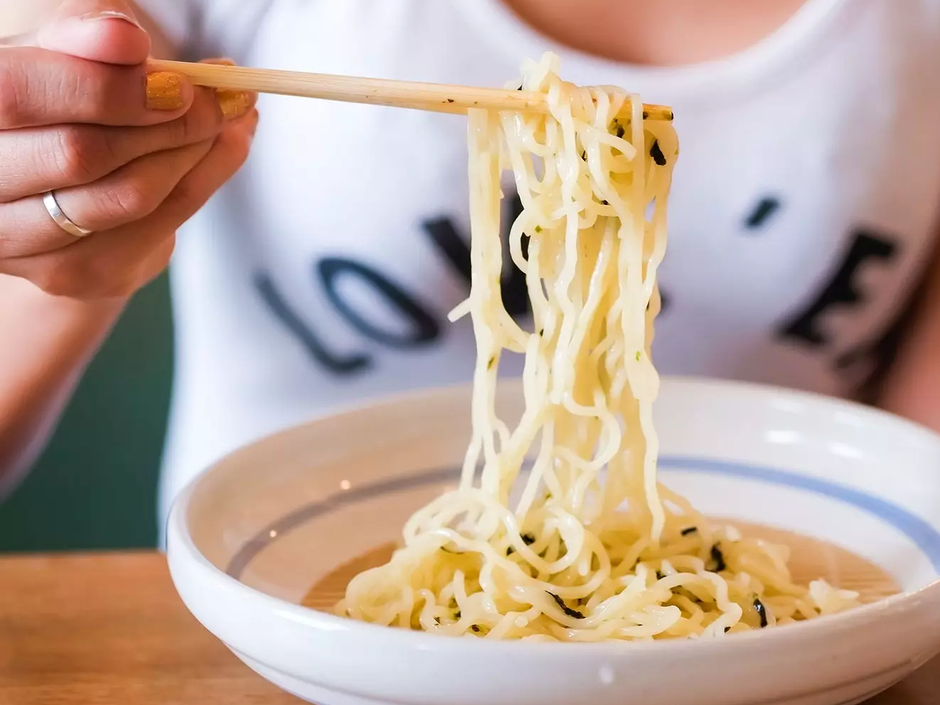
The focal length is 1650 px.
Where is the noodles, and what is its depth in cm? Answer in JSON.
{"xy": [574, 414], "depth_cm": 51.2}
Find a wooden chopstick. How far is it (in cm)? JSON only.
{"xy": [371, 87], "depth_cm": 45.3}
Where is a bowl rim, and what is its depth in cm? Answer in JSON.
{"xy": [611, 649], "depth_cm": 38.0}
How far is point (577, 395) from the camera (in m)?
0.510
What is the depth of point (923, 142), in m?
0.639
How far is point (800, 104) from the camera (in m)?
0.615
